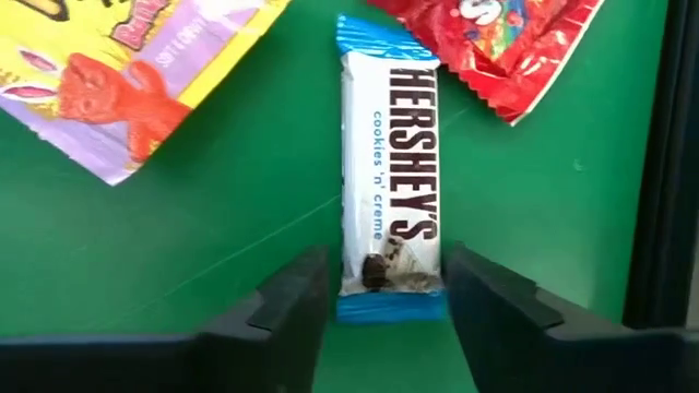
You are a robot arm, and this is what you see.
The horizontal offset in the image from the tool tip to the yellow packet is 0.063 m to the left.
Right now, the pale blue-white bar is 0.030 m from the gripper tips.
